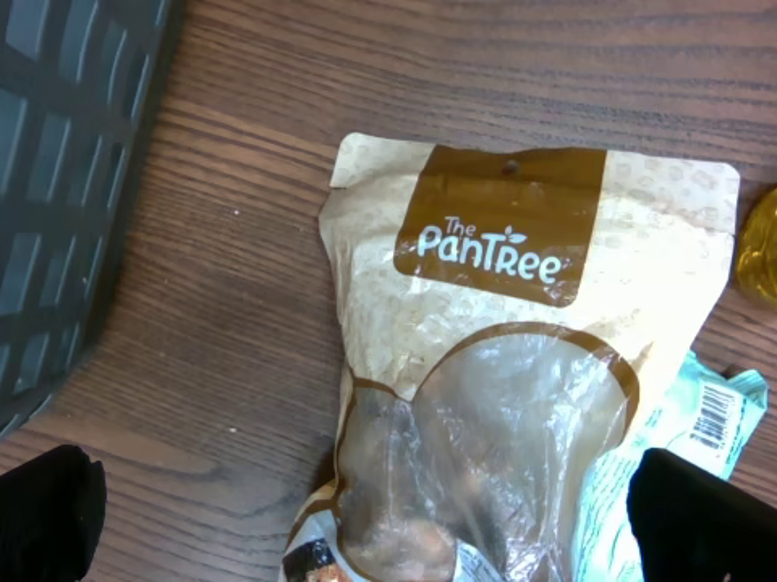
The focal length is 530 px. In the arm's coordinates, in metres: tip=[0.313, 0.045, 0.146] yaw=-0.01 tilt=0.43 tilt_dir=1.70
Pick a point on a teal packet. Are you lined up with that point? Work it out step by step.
Teal packet: pixel (704, 419)
Where the gripper would land: (365, 369)
Error right in the image ~ 0.140 m
Error up in the image ~ -0.021 m
Image right, in the arm's axes = (cos(yaw), sin(yaw)) = (cos(-0.01), sin(-0.01)) = (1.000, -0.010)
Image up, in the arm's axes = (-sin(yaw), cos(yaw)) = (0.010, 1.000)
Move = error right * image right + error up * image up = 0.140 * (1.000, -0.010) + (-0.021) * (0.010, 1.000) = (0.140, -0.022) m
Goal = tip + move = (0.313, 0.045) + (0.140, -0.022) = (0.453, 0.023) m
Distance to move = sqrt(0.140**2 + (-0.022)**2) = 0.142 m
Lined up (within 0.02 m)? 0.142 >= 0.02, so no
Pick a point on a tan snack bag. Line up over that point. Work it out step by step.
Tan snack bag: pixel (531, 261)
Where the gripper would land: (365, 369)
Error right in the image ~ 0.062 m
Error up in the image ~ 0.043 m
Image right, in the arm's axes = (cos(yaw), sin(yaw)) = (cos(-0.01), sin(-0.01)) = (1.000, -0.010)
Image up, in the arm's axes = (-sin(yaw), cos(yaw)) = (0.010, 1.000)
Move = error right * image right + error up * image up = 0.062 * (1.000, -0.010) + 0.043 * (0.010, 1.000) = (0.062, 0.042) m
Goal = tip + move = (0.313, 0.045) + (0.062, 0.042) = (0.375, 0.087) m
Distance to move = sqrt(0.062**2 + 0.042**2) = 0.075 m
Lined up before the move (within 0.02 m)? 0.075 >= 0.02, so no
